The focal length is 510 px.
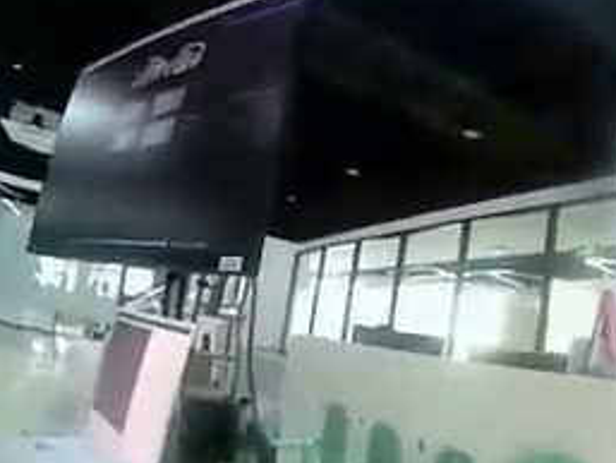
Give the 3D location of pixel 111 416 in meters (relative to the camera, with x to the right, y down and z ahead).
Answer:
(-0.321, 0.266, 0.710)

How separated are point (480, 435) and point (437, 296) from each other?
4.51 meters

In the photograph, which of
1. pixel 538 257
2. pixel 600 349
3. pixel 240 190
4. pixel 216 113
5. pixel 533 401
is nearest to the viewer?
pixel 533 401

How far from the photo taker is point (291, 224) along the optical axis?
5.51 m

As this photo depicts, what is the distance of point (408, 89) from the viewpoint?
9.991 feet

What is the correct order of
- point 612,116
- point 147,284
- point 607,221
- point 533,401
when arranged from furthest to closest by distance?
point 147,284, point 607,221, point 612,116, point 533,401

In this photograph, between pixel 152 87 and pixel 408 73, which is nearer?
pixel 152 87

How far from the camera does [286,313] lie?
562.9 cm

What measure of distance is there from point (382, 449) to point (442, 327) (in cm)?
436.2

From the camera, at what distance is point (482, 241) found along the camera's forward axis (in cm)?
430.3

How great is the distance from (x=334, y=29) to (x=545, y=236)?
7.731ft

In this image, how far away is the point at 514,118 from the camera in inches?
118.12

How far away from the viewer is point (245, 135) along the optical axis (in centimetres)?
52.2

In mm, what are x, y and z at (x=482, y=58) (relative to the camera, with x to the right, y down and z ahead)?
(922, -983, 2597)

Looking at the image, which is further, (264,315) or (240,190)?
(264,315)

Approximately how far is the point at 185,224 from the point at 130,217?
12.2 cm

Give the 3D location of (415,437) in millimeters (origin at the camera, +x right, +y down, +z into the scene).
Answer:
(42, 86, 196)

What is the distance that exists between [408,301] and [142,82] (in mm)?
4341

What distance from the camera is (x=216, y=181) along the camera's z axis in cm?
52.6

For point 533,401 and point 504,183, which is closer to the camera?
point 533,401

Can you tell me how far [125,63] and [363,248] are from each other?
4.71 metres

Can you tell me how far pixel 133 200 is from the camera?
621mm

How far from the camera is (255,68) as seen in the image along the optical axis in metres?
0.55
